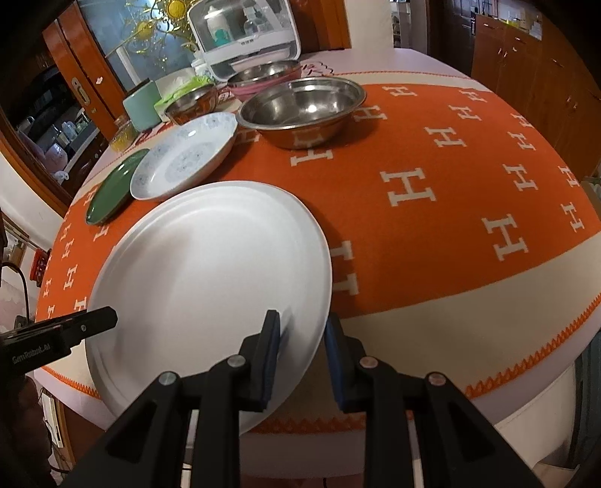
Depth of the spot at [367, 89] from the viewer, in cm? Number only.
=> 30.1
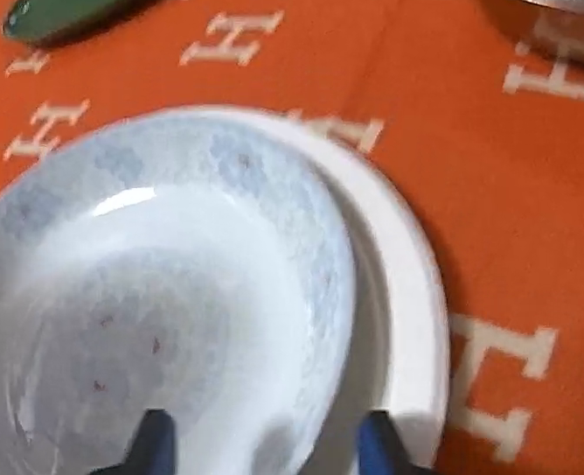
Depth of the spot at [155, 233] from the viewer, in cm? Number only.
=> 20.4
